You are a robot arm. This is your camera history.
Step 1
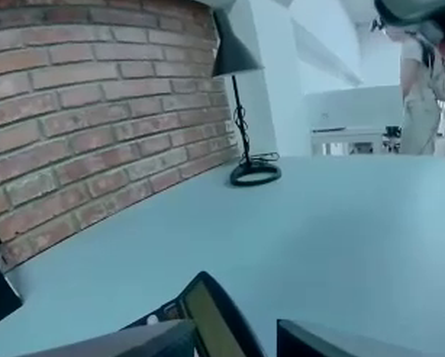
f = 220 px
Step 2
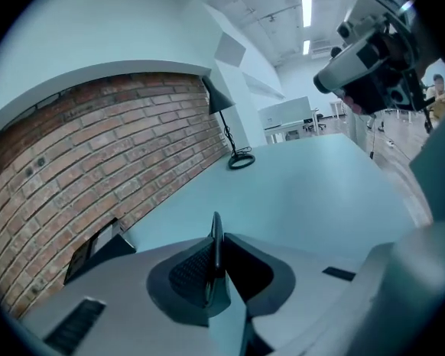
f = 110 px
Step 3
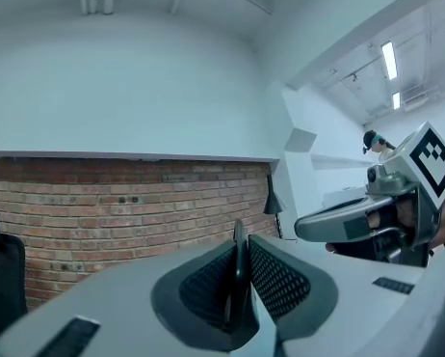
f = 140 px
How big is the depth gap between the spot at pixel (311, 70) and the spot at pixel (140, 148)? approximately 243 millimeters
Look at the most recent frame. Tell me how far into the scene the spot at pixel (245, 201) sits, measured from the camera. approximately 1060 millimeters
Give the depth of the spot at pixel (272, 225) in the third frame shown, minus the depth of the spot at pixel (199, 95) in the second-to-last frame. 394 millimeters
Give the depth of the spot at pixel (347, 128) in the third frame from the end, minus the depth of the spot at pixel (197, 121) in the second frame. 544 millimeters
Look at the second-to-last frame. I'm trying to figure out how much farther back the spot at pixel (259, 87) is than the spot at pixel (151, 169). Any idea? approximately 1270 millimeters
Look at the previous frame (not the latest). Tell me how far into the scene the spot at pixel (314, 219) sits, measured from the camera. approximately 180 millimeters
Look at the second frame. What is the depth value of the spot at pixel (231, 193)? approximately 372 millimeters
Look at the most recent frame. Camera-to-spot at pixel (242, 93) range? approximately 1115 millimeters
